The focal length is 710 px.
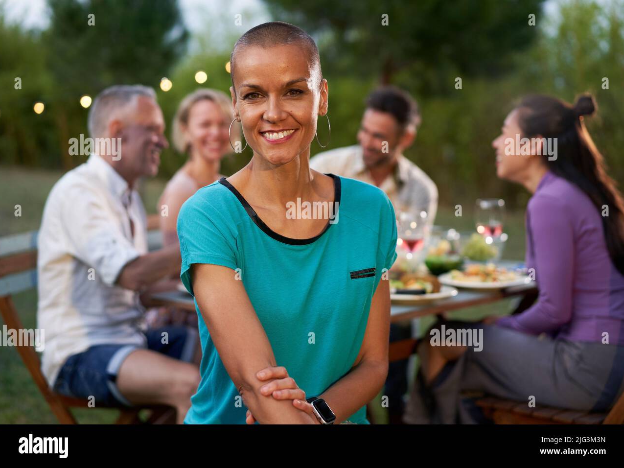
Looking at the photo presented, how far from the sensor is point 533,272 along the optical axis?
3480 millimetres

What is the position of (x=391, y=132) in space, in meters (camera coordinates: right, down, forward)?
(0.54, -0.68, 4.80)

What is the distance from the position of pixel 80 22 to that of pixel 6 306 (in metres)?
7.96

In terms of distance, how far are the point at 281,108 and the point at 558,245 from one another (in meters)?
1.70

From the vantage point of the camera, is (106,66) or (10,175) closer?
(106,66)

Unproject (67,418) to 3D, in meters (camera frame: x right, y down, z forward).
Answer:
(-1.06, 0.80, 3.09)

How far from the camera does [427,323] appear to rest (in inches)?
289

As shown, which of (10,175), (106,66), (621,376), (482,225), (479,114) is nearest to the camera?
(621,376)

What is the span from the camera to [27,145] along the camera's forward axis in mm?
17112

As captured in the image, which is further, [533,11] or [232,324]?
[533,11]

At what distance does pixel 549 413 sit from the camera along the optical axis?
2.99 m

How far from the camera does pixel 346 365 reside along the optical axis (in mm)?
2010

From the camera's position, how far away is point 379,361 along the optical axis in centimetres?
204

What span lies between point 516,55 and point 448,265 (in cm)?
859

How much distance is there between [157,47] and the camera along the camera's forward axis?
10040 millimetres

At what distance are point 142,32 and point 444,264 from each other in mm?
7445

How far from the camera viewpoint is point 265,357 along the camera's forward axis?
173 cm

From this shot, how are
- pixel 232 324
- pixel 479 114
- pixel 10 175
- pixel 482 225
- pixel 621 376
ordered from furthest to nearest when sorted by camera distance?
pixel 10 175, pixel 479 114, pixel 482 225, pixel 621 376, pixel 232 324

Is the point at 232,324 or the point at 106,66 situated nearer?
the point at 232,324

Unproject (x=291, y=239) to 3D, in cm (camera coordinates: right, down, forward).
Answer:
(-5, 1, 188)

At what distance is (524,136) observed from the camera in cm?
347

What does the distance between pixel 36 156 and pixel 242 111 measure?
16.8m

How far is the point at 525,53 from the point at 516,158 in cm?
893
